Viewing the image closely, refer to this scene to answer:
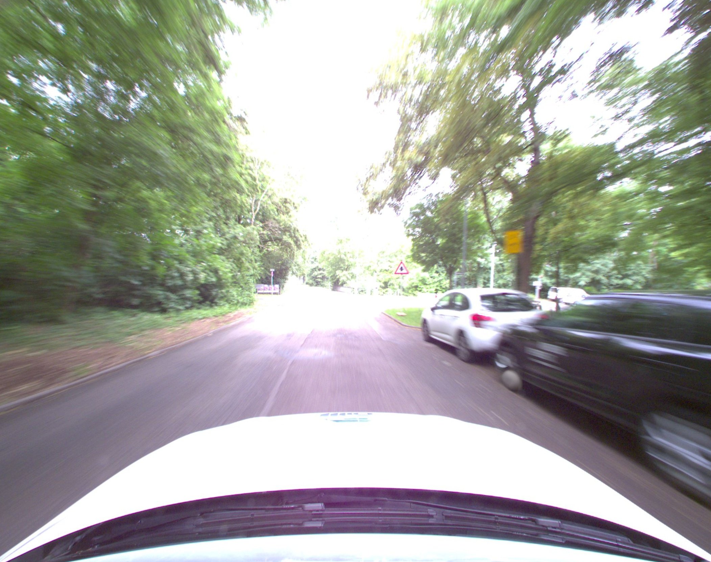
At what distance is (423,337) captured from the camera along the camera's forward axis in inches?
372

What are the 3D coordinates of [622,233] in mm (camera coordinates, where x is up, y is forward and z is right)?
(3376, 24645, 19162)

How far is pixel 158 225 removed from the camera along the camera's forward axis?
1238cm

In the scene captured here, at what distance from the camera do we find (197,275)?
1335cm

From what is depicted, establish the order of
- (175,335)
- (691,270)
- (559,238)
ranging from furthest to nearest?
(691,270) > (559,238) > (175,335)

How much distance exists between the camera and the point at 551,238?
64.8 feet

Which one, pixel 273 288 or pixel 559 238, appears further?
pixel 273 288

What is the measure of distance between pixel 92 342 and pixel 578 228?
22.9 meters

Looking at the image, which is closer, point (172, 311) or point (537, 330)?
point (537, 330)

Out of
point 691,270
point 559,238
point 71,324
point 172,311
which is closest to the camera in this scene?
point 71,324

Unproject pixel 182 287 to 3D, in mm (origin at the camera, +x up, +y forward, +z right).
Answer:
(-248, 13268, -7209)

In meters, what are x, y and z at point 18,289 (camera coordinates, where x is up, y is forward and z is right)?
(-0.21, 7.95, -8.60)

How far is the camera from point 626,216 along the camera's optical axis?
19710 mm

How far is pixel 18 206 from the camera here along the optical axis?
9.78m

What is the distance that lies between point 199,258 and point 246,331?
5.25 metres

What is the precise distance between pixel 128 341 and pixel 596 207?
74.6ft

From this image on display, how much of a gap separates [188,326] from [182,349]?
356 centimetres

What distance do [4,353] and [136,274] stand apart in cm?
599

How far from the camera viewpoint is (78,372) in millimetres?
5412

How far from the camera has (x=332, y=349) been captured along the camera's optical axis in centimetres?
790

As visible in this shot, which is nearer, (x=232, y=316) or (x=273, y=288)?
(x=232, y=316)

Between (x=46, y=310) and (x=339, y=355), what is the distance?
858cm

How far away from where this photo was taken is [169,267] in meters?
13.6
